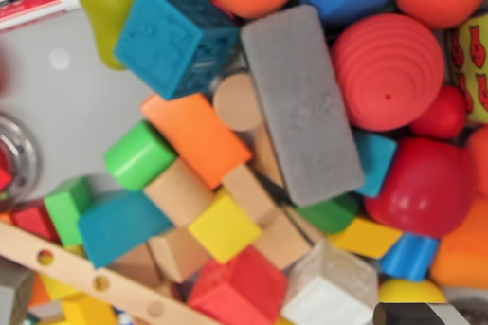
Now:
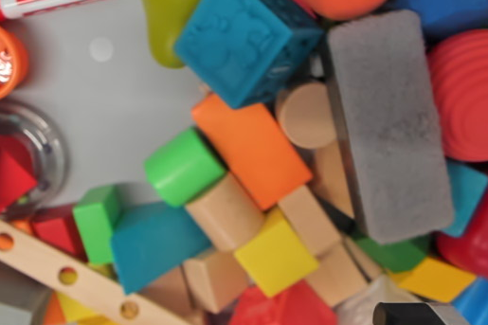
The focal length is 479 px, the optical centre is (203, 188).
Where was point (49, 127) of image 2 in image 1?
[20, 130]
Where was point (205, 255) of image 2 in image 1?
[166, 232]
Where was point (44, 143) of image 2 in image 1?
[17, 145]
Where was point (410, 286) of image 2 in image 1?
[345, 245]
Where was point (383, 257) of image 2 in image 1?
[318, 221]
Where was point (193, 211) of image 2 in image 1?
[150, 194]
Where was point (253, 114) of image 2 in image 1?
[192, 105]
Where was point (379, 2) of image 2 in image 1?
[283, 0]
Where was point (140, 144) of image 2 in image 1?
[101, 139]
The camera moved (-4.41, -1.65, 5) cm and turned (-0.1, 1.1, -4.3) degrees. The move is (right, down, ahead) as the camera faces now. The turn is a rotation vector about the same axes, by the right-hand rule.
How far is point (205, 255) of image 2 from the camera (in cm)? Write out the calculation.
Same point in image 1: (166, 232)
Lens distortion: small
Corrected for the turn = (166, 232) rotated by (0.1, -1.1, 4.3) degrees = (154, 228)
Disparity in x = 154 - 205 = -51 px
Pixels from centre = 154 - 203 = -49 px
Depth = (focal length × move right - pixels from centre × move ahead) / disparity = (479 × (-4.41) - (-49) × 5) / (-51) = (-2112.39 - (-245)) / (-51) = -1867.39 / (-51) = 36.6 cm
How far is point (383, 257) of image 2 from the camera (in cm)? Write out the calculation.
Same point in image 1: (318, 221)
Lens distortion: small
Corrected for the turn = (318, 221) rotated by (0.1, -1.1, 4.3) degrees = (306, 228)
Disparity in x = 306 - 383 = -77 px
Pixels from centre = 306 - 203 = 103 px
Depth = (focal length × move right - pixels from centre × move ahead) / disparity = (479 × (-4.41) - 103 × 5) / (-77) = (-2112.39 - 515) / (-77) = -2627.39 / (-77) = 34.1 cm
